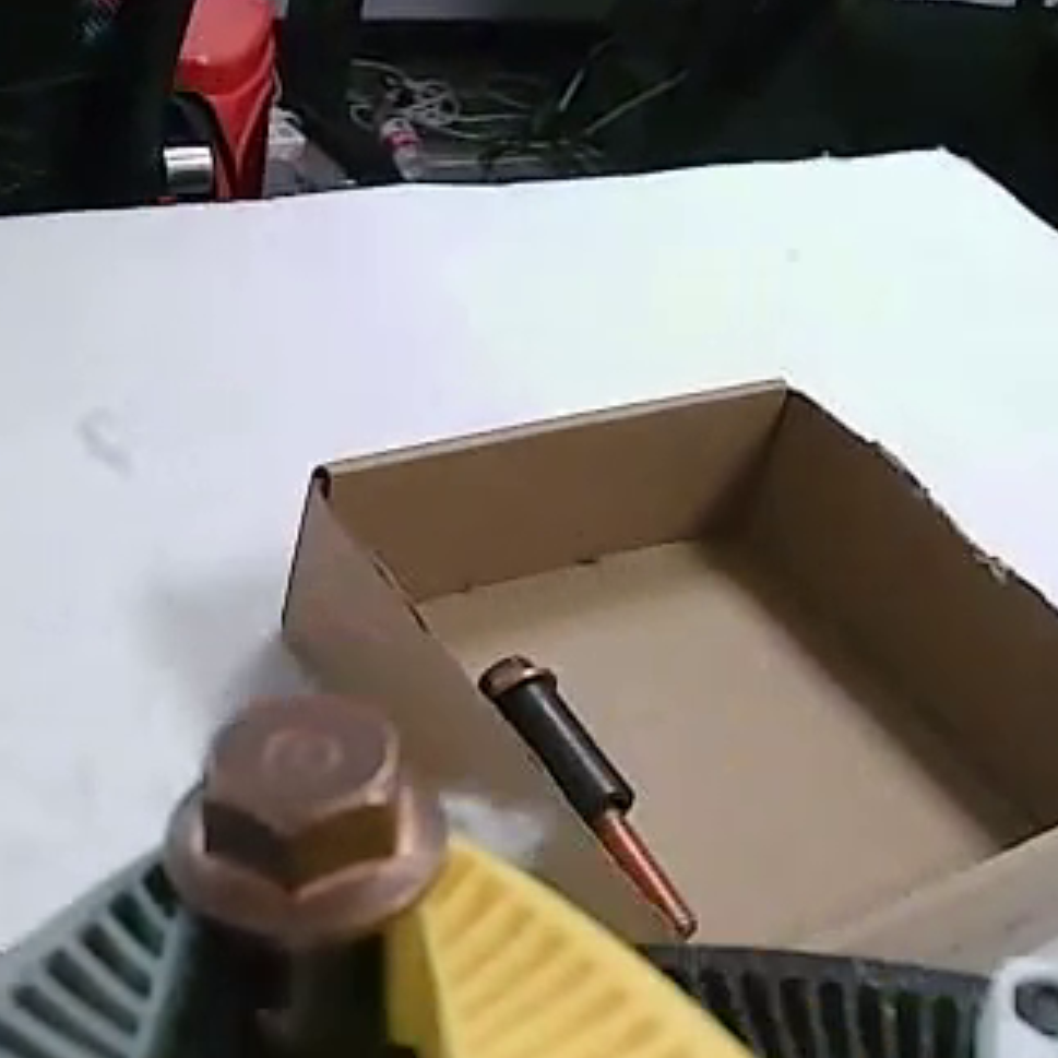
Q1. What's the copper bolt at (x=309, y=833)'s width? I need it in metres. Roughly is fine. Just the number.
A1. 0.02

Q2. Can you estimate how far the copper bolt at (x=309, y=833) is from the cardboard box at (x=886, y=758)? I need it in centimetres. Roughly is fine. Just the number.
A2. 31

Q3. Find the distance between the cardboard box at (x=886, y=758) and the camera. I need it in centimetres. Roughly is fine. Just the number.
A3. 39

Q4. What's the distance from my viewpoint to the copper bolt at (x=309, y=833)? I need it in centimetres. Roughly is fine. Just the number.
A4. 11

